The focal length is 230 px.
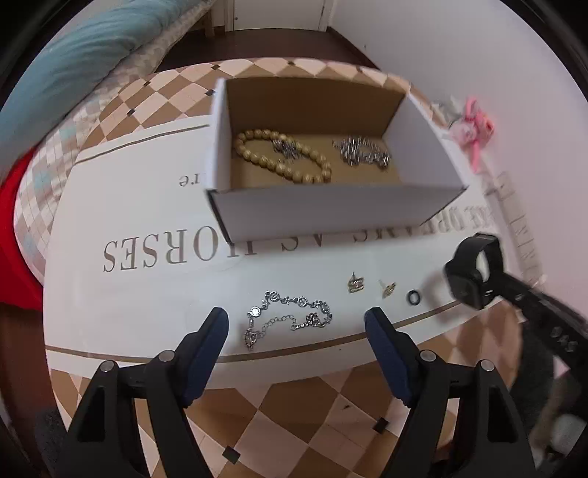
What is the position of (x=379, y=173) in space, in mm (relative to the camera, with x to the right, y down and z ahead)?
(85, -77, 208)

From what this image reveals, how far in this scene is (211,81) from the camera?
0.778ft

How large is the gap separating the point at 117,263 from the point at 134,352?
0.250ft

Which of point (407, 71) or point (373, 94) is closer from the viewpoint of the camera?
point (373, 94)

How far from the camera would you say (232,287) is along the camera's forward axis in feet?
0.518

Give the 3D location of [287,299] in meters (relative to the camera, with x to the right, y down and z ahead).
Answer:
(-0.006, 0.036, 0.160)

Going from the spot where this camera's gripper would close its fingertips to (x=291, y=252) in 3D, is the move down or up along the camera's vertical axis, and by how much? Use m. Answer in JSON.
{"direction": "up", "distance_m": 0.033}

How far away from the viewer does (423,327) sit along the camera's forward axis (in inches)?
6.48

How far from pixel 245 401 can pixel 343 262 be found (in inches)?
5.09

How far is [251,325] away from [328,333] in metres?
0.056

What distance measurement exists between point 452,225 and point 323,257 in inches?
6.26

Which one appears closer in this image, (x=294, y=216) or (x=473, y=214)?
(x=294, y=216)

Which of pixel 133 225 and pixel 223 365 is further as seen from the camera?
pixel 133 225

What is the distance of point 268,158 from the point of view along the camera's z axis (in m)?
0.190

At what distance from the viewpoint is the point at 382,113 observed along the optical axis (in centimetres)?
19.3

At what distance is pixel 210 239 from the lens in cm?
16.7

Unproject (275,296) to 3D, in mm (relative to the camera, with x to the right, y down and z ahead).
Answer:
(-15, 33, 160)

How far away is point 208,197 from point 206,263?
0.069 meters

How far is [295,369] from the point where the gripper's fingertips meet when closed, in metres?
0.052

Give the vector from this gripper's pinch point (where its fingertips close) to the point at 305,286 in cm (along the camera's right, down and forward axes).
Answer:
(0.7, -0.8, 3.4)

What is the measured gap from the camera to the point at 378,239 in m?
0.185

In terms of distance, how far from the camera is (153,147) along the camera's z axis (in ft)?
0.626

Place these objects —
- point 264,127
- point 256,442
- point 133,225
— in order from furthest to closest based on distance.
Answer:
point 264,127 → point 133,225 → point 256,442

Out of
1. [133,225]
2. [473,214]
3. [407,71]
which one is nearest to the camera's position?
[133,225]

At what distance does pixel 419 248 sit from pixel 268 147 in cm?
17.1

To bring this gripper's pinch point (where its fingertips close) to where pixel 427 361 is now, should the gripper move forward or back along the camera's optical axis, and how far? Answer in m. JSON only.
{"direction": "back", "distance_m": 0.065}

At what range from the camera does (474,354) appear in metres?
0.161
